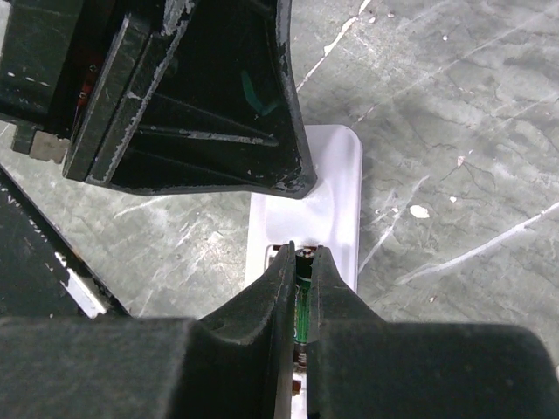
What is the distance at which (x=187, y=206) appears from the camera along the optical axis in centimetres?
20.2

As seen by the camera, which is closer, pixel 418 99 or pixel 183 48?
pixel 183 48

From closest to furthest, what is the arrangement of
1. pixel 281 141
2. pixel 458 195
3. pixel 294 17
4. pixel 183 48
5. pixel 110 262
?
1. pixel 183 48
2. pixel 281 141
3. pixel 458 195
4. pixel 294 17
5. pixel 110 262

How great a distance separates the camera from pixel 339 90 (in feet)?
0.594

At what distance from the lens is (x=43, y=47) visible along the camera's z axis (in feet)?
0.268

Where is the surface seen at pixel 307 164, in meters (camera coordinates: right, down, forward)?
(0.011, -0.017, 0.143)

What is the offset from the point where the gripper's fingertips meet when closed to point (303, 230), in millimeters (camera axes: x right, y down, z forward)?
(-1, -9, 9)

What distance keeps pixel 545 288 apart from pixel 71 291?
0.768 feet

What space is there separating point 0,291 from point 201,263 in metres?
0.129

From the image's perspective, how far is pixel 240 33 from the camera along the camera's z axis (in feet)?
0.319

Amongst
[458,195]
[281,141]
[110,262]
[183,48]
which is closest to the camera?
[183,48]

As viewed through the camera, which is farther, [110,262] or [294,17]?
[110,262]

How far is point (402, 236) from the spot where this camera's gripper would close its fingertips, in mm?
46

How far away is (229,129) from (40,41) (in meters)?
0.050

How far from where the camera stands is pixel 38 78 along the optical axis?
8.6cm

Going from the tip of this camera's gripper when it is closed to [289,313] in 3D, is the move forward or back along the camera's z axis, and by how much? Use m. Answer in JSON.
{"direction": "back", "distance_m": 0.063}

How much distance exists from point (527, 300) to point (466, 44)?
0.115m

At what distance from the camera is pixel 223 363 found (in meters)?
0.043

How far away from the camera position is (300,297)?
9.7 centimetres

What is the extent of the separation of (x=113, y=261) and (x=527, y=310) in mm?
202

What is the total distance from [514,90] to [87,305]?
0.237 metres

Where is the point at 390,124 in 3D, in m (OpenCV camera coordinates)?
(0.052, -0.039, 0.170)

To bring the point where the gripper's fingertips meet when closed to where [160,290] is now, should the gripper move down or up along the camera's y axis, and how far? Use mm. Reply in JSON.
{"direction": "down", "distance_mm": 23}

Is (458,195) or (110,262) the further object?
(110,262)

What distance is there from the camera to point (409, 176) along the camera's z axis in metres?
0.165

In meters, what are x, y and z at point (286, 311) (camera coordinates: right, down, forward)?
(0.002, 0.023, 0.086)

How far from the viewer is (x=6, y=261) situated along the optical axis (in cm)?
23.8
